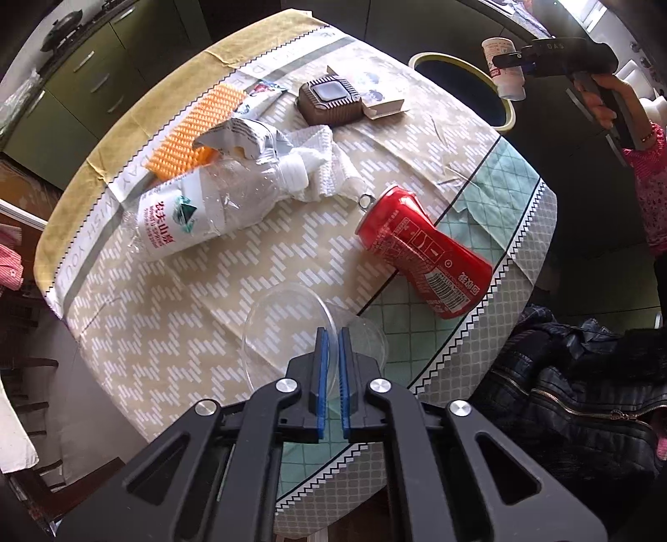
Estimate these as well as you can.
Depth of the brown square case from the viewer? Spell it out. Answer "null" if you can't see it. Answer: Twenty-three centimetres.
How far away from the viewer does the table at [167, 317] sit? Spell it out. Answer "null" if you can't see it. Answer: Twenty-two centimetres.
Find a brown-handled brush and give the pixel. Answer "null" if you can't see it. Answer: null
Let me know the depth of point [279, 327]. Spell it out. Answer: Twenty-two centimetres.
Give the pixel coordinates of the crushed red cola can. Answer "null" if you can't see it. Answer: [421, 250]
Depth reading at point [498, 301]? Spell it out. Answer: Twenty-three centimetres.
